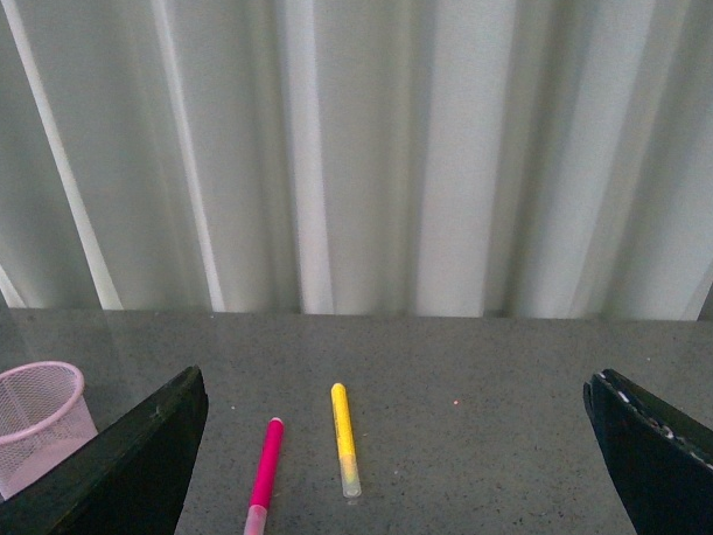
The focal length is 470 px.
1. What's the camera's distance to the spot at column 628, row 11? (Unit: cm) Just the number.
46.6
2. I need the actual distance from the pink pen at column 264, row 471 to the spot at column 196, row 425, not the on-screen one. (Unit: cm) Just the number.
35.1
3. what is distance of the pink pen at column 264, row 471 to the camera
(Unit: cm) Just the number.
40.8
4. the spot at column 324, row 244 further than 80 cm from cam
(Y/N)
N
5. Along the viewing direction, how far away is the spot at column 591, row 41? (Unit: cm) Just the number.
49.2
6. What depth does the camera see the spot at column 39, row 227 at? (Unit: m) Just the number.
0.641
